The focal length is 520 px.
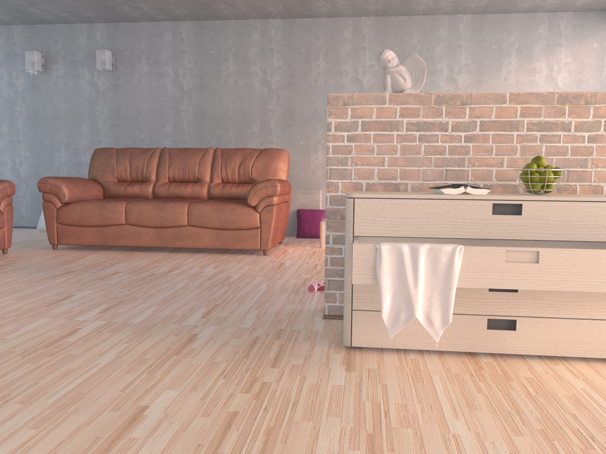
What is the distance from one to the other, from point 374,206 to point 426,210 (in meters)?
0.19

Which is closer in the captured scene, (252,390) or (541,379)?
(252,390)

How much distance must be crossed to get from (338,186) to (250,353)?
2.90 feet

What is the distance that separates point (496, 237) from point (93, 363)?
154 centimetres

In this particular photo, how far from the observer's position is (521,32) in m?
5.70

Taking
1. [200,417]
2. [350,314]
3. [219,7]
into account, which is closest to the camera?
[200,417]

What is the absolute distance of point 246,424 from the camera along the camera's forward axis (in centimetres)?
143

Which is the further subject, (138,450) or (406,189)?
(406,189)

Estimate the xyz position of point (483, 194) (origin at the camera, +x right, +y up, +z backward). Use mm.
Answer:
(703, 128, -2047)

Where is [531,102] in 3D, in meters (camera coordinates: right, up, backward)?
(1.01, 0.55, -2.31)

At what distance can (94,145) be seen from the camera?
6.37 m

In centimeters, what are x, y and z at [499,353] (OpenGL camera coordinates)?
(76, -49, -203)

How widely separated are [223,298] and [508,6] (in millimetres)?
4534

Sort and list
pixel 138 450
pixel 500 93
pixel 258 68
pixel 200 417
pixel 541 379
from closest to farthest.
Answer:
pixel 138 450, pixel 200 417, pixel 541 379, pixel 500 93, pixel 258 68

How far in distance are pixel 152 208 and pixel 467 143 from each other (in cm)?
299

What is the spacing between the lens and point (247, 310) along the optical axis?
2655mm

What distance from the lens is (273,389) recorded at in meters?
1.67

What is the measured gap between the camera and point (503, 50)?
5740 millimetres

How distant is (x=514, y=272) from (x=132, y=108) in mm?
5528

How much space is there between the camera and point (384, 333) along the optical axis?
2.02m

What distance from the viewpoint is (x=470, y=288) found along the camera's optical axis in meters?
1.97

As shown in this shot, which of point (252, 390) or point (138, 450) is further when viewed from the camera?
point (252, 390)

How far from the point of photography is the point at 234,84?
611cm
